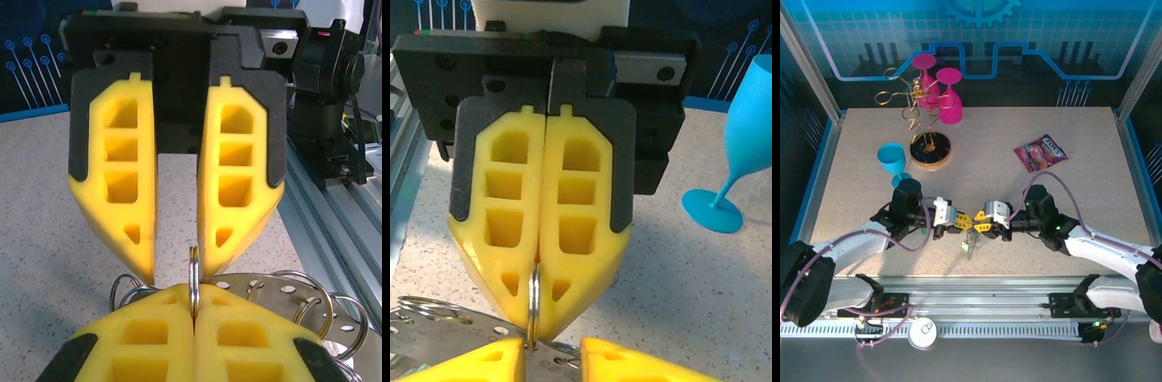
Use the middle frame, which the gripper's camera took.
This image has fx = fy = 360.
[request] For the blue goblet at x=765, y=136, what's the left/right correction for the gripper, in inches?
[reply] right: 7.7 in
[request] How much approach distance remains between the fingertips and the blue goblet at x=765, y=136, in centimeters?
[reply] ~25.4 cm
